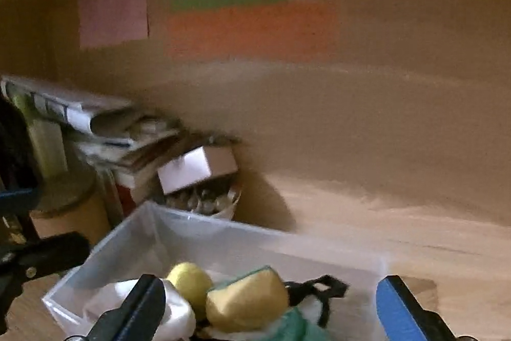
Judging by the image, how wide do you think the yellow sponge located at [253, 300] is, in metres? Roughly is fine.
The width of the yellow sponge located at [253, 300] is 0.04 metres.
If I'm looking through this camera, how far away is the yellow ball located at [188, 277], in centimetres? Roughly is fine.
The depth of the yellow ball located at [188, 277] is 28 centimetres.
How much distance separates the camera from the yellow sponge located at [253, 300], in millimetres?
The depth of the yellow sponge located at [253, 300] is 223 millimetres.
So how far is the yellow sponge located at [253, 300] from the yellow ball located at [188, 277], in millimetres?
Going straight from the yellow sponge located at [253, 300] to the yellow ball located at [188, 277] covers 84 millimetres.
